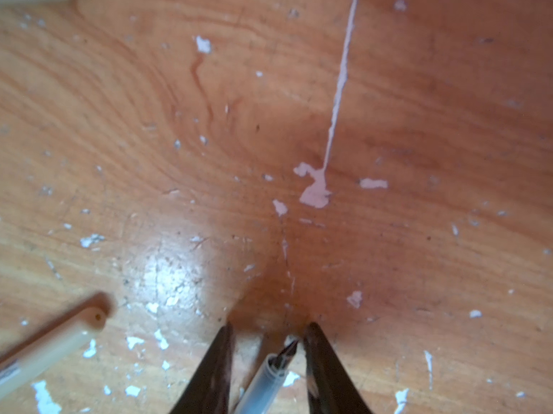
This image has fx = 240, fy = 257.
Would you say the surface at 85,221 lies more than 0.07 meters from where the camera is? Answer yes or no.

yes

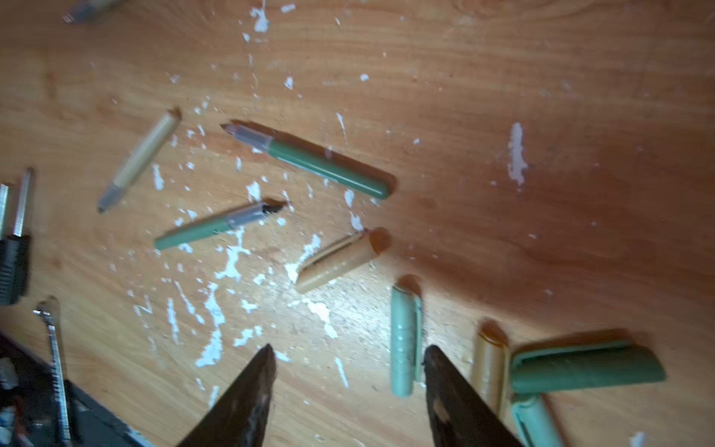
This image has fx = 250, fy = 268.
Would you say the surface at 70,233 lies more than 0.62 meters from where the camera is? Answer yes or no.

no

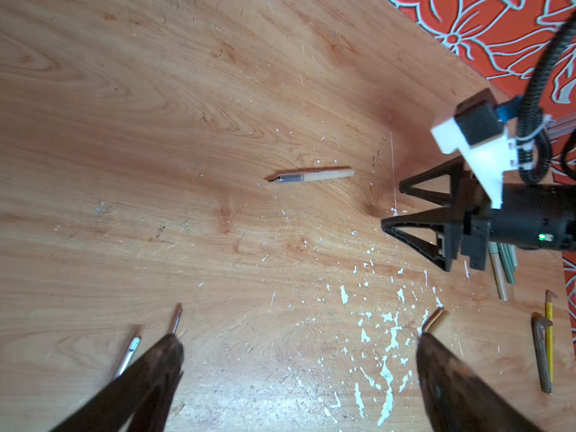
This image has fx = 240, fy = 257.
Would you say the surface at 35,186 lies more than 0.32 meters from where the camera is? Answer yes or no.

no

